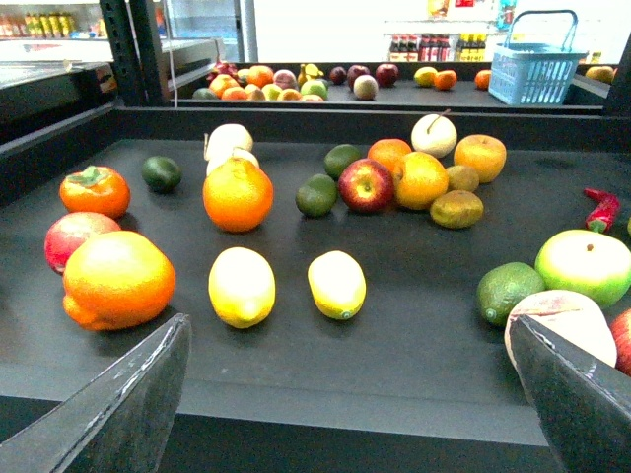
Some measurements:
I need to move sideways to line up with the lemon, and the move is 80 millimeters to the left.
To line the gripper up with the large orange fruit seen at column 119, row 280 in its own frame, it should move 189 millimeters to the left and 141 millimeters down.
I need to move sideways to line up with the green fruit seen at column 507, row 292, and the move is 179 millimeters to the right.
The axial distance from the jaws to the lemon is 231 millimeters.
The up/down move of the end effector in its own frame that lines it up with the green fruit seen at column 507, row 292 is 165 millimeters down.
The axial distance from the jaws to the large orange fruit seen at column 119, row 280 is 217 millimeters.
